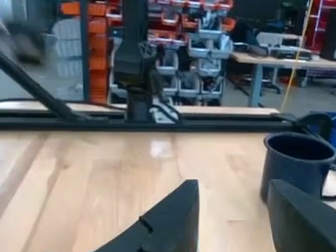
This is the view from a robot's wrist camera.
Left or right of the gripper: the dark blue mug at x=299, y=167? right
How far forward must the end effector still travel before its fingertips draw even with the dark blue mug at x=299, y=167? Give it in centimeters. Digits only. 28.5
